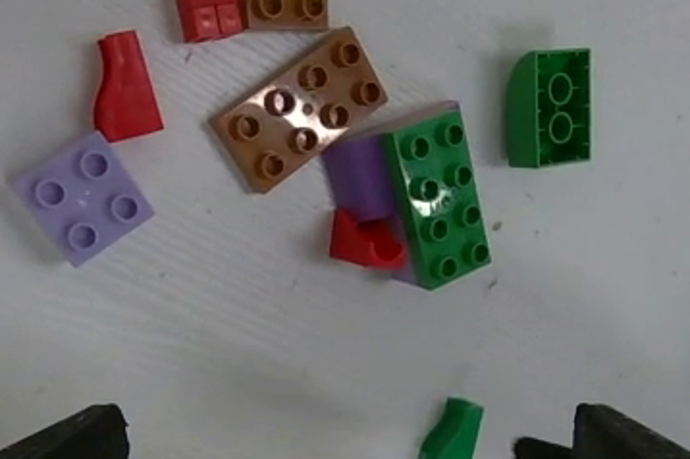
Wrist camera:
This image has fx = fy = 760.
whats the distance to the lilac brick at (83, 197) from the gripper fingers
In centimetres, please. 13.4 centimeters
